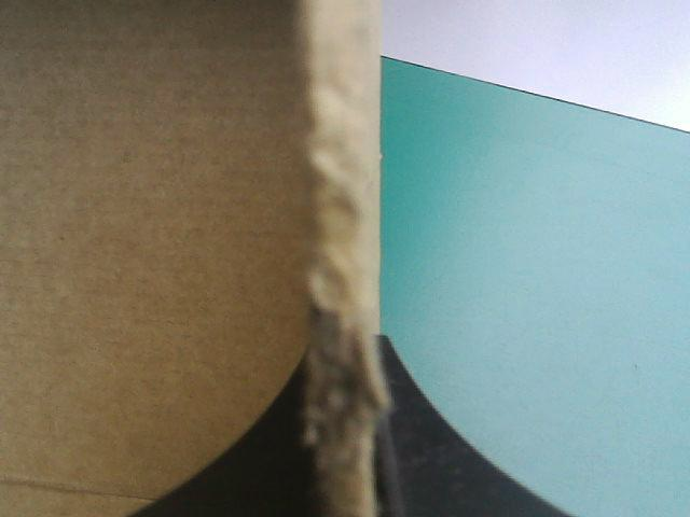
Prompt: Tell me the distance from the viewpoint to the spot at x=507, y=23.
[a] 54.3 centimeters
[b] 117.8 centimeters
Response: a

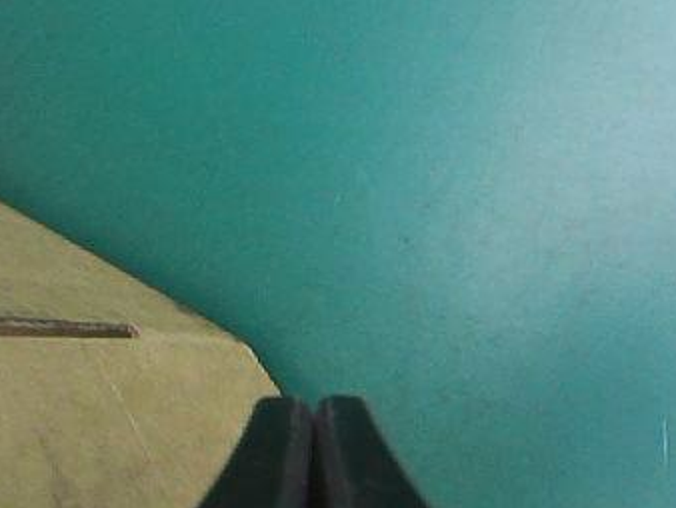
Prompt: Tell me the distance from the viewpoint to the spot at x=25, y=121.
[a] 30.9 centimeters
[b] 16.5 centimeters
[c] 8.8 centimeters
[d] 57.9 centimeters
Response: a

